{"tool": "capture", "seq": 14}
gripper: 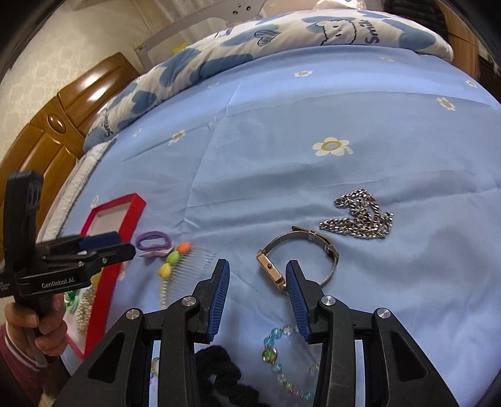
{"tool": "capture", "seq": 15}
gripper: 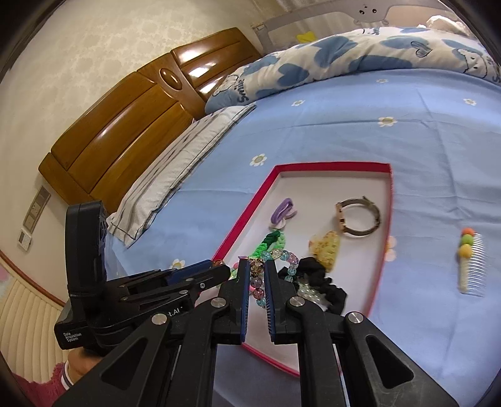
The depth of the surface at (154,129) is 86.7 centimeters.
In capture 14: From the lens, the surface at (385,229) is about 14.2 centimeters away.
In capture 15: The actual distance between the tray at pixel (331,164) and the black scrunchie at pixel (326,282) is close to 19.8 centimeters.
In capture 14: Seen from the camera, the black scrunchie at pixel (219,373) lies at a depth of 10.3 centimeters.
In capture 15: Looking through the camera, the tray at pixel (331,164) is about 29.4 centimeters away.
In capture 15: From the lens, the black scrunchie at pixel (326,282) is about 17.8 centimeters away.
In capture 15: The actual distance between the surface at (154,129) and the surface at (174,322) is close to 107.3 centimeters.
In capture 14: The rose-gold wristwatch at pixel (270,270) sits 14.2 centimeters from the camera.
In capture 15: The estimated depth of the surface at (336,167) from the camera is 29.2 centimeters.
